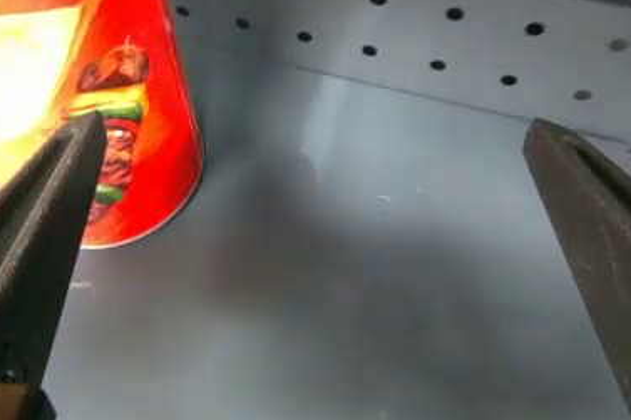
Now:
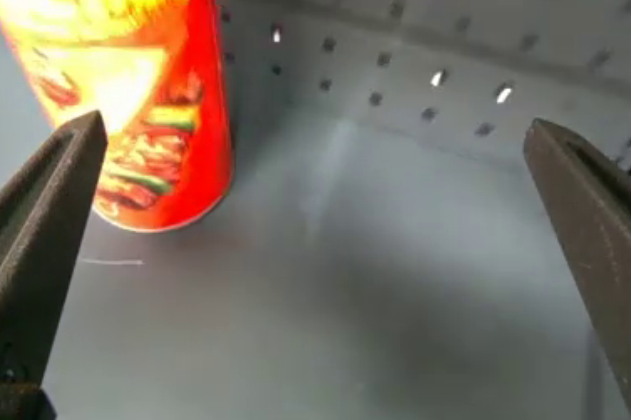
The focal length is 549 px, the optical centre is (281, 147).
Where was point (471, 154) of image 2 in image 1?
[490, 110]
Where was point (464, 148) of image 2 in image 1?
[483, 101]
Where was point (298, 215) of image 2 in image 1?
[287, 204]
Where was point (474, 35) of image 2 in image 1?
out of view
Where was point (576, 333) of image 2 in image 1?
out of view
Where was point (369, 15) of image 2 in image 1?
out of view
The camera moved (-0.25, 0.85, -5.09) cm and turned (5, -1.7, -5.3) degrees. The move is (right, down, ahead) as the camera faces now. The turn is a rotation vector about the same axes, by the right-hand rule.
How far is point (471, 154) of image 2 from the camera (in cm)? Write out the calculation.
Same point in image 1: (490, 110)
Lens distortion: small
Without the rotation = (490, 110) rotated by (-5, 1.7, 5.3) degrees = (509, 178)
Parallax in x = 509 - 471 = 38 px
Pixels from centre = 509 - 281 = 228 px
Depth = (focal length × move right - pixels from centre × move ahead) / parallax = (549 × (-0.25) - 228 × (-5.09)) / 38 = (-137.25 - (-1160.52)) / 38 = 1023.27 / 38 = 26.9 cm
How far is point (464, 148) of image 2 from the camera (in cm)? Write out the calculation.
Same point in image 1: (483, 101)
Lens distortion: small
Without the rotation = (483, 101) rotated by (-5, 1.7, 5.3) degrees = (502, 168)
Parallax in x = 502 - 464 = 38 px
Pixels from centre = 502 - 281 = 221 px
Depth = (focal length × move right - pixels from centre × move ahead) / parallax = (549 × (-0.25) - 221 × (-5.09)) / 38 = (-137.25 - (-1124.89)) / 38 = 987.64 / 38 = 26.0 cm
